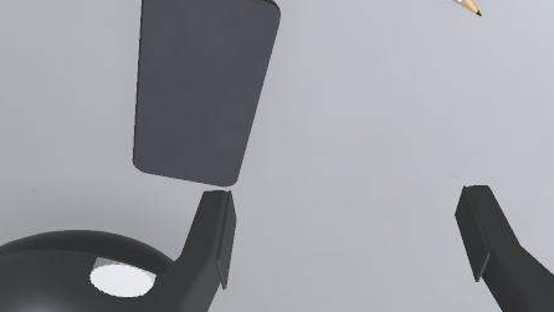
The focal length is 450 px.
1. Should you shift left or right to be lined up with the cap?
left
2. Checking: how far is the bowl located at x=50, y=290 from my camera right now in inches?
14.9 in
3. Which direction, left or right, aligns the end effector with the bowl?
left
